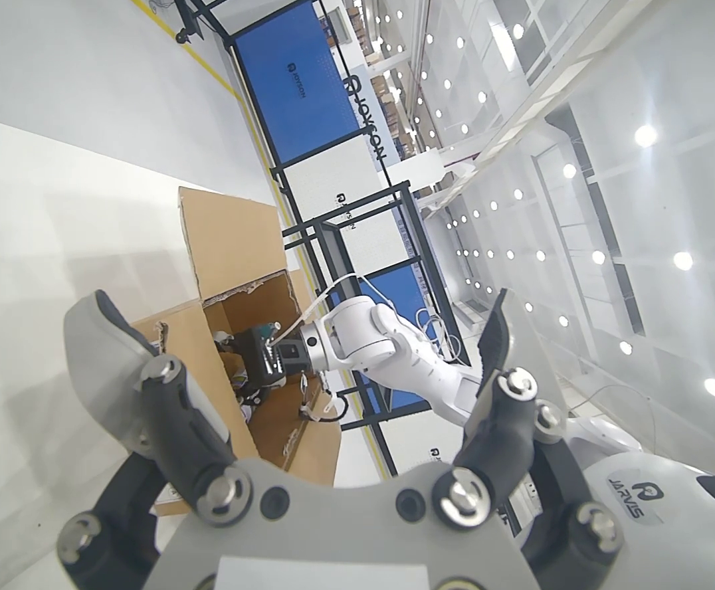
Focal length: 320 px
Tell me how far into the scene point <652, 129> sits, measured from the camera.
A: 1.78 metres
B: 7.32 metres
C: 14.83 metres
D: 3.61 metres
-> D
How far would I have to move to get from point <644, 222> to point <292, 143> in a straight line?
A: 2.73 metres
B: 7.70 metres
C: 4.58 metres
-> C
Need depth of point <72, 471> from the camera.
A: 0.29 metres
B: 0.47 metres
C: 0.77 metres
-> A
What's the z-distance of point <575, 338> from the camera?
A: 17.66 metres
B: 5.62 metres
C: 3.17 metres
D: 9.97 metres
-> B
